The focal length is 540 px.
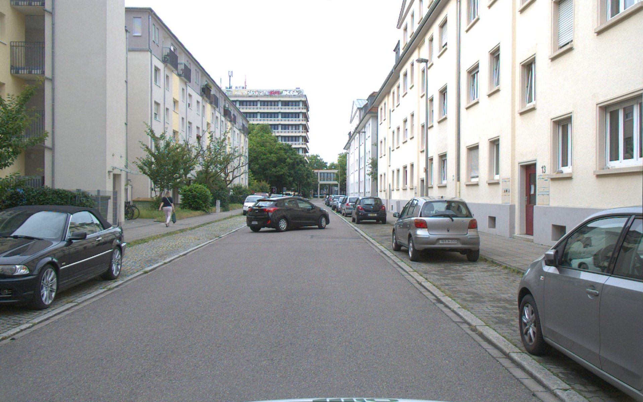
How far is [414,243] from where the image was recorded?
12.9 m

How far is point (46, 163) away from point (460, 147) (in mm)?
17838

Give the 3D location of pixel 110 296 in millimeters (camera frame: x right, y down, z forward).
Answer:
(-3525, 1529, 8801)

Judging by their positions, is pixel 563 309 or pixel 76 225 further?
pixel 76 225

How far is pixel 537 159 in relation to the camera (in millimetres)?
15921

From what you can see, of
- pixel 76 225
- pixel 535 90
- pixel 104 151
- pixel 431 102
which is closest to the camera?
pixel 76 225

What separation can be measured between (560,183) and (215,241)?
11.4 meters

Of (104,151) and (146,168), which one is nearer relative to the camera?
(104,151)

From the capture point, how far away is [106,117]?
23.1 meters

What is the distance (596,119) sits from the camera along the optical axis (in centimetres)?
1241

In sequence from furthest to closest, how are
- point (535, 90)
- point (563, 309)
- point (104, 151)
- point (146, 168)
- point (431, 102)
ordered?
1. point (146, 168)
2. point (431, 102)
3. point (104, 151)
4. point (535, 90)
5. point (563, 309)

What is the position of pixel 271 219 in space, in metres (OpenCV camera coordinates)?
(-2.30, 0.86, 22.38)

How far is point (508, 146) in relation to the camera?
1797cm

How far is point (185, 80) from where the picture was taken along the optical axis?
53.1 meters

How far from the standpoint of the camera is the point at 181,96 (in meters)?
52.6

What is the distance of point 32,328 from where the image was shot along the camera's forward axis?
6.65 m

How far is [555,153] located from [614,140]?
2421mm

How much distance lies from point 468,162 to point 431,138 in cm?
631

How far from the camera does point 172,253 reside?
15.2m

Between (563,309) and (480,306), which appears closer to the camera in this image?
(563,309)

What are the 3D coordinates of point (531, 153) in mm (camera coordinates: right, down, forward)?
(6218, -1289, 16450)

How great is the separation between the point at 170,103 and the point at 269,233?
30.9m

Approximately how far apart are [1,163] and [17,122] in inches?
56.0
